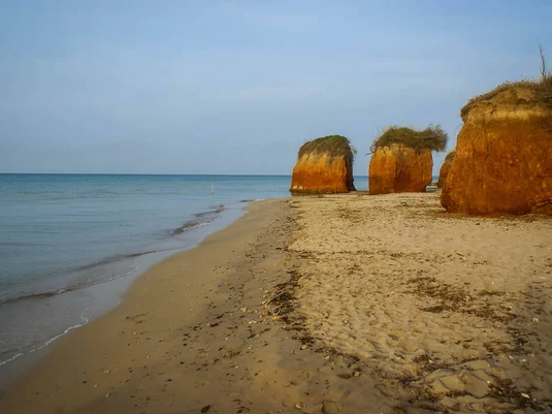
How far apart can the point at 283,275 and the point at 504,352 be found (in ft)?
13.5

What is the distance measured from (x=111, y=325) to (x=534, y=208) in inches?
504

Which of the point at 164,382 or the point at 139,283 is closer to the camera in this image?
the point at 164,382

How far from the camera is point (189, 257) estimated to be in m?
10.6

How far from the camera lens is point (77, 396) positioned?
392 centimetres

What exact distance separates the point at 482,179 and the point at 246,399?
12.4m

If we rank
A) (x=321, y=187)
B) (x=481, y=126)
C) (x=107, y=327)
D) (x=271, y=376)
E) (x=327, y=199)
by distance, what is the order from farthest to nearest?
(x=321, y=187), (x=327, y=199), (x=481, y=126), (x=107, y=327), (x=271, y=376)

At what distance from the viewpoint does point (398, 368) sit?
388cm

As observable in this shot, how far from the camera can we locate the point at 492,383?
3.54 m

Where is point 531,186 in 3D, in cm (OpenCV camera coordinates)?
(805, -65, 1278)

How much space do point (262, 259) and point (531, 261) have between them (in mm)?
5335

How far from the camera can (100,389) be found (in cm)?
400

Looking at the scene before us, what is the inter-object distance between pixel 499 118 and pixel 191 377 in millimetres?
13130

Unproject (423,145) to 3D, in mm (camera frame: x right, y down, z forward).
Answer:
(10453, -4388, 28580)

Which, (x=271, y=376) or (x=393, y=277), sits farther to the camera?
(x=393, y=277)

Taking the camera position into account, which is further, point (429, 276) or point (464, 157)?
point (464, 157)

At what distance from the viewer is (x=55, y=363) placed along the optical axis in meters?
4.70

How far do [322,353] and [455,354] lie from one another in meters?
1.33

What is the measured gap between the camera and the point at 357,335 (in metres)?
4.66

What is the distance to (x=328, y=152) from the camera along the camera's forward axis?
3481 centimetres

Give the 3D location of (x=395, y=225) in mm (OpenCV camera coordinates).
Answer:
(3613, 564, 12154)

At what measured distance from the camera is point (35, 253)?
425 inches

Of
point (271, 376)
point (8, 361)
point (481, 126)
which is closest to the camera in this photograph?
point (271, 376)
